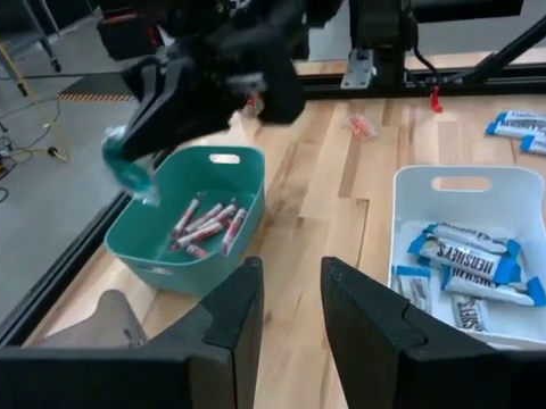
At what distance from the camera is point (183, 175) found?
52.8 cm

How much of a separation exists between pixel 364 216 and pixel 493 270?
158 millimetres

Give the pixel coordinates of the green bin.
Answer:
[156,258]

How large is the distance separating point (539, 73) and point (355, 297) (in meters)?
0.75

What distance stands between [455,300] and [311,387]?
0.16 meters

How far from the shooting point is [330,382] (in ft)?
1.08

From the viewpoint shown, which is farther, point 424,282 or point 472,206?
point 472,206

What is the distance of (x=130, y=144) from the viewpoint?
0.25 m

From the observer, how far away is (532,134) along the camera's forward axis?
52.3cm

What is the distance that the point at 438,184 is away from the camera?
1.393ft

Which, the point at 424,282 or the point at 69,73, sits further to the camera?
the point at 69,73

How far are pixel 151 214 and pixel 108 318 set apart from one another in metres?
0.16

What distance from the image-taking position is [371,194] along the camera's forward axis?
1.651 ft

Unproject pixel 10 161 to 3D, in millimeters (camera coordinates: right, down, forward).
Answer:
(-1993, -325, 2703)

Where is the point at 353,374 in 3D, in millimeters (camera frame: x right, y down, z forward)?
(17, 37, 80)

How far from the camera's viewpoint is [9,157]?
275.5 cm

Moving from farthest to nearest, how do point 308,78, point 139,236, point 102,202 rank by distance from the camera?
point 102,202 > point 308,78 > point 139,236

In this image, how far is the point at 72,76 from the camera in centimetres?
384.8
